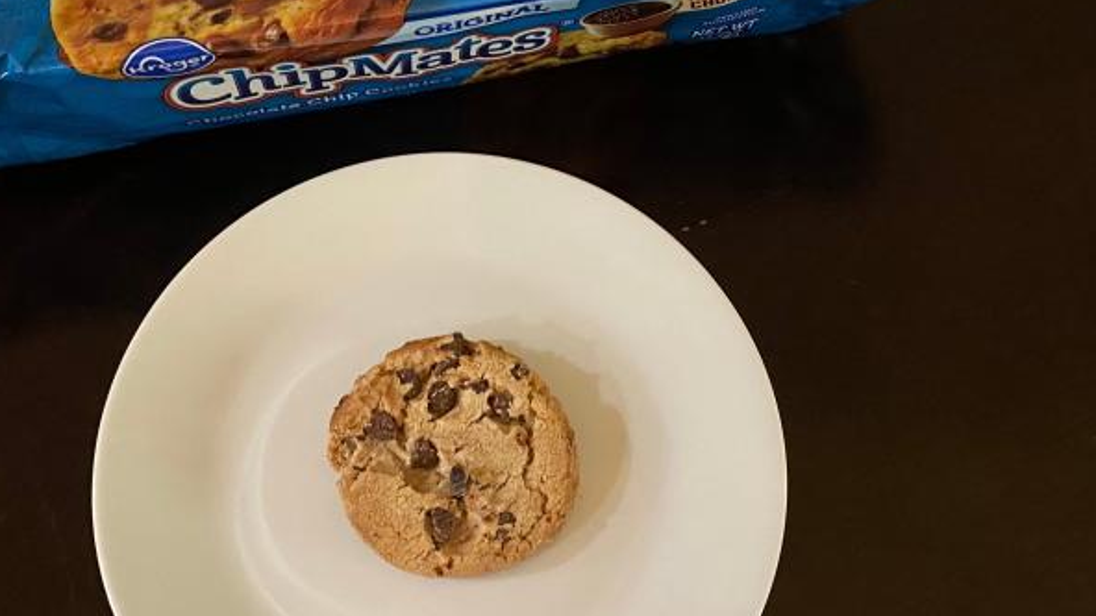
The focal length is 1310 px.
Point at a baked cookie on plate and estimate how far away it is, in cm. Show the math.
Position in the image: (452, 457)
Opposite edges: (339, 400), (565, 515)
Span in pixels = √((565 - 339)² + (515 - 400)²) = 254 px
Real span ≈ 5.4 cm
Distance = focal length × real span / span in pixels = 1310 × 5.4 / 254 = 27.9 cm
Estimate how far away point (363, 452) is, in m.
0.279
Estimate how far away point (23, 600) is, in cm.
27.7
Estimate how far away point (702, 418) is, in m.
0.281
